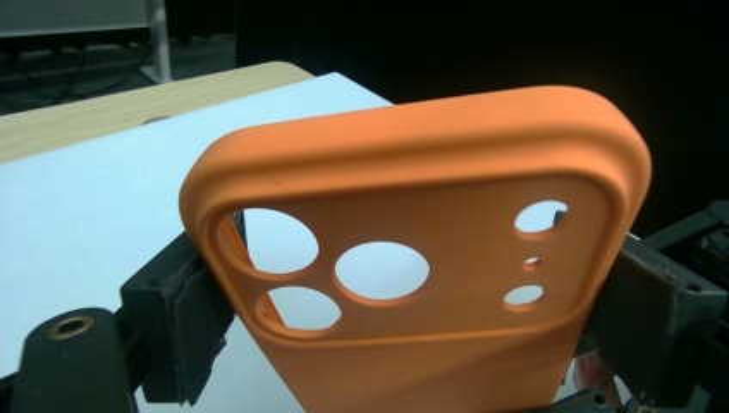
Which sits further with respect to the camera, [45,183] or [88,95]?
[88,95]

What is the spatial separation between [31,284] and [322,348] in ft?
0.709

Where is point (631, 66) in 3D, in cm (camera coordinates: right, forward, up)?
(48.8, 67.6, 25.7)

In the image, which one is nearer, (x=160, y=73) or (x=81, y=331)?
(x=81, y=331)

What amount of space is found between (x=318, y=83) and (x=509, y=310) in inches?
17.47

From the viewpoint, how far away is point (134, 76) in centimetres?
169.2

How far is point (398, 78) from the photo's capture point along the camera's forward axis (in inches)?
45.46

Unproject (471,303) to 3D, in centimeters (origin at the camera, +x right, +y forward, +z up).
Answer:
(2.1, 7.4, -1.9)

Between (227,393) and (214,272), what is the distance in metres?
0.153

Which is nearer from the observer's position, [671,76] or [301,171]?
[301,171]

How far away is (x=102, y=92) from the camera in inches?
60.84

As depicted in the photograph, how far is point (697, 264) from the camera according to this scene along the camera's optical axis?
13.3 cm

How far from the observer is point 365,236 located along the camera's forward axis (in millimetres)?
63

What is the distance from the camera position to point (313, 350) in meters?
0.086

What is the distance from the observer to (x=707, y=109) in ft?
2.022

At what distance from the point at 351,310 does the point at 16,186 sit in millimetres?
296

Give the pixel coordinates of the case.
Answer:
[430,258]

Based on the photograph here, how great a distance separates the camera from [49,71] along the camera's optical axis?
5.103ft
